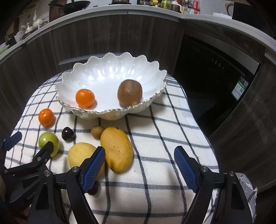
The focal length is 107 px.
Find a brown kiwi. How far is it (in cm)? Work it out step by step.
Pixel: (129, 94)
Endpoints: (117, 96), (142, 89)
Apparent span = √((142 − 117)² + (96 − 89)²) = 26 px
Actual span ≈ 5.6 cm
Depth = focal length × actual span ÷ apparent span = 107 × 5.6 ÷ 26 = 23.0 cm
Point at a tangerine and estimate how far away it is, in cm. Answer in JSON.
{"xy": [85, 97], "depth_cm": 20.8}
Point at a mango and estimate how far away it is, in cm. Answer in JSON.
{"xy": [117, 148], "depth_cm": 15.4}
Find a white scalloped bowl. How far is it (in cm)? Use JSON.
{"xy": [110, 72], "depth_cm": 33.1}
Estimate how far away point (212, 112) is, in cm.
42.3
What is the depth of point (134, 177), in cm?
15.6
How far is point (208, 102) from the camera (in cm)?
44.7
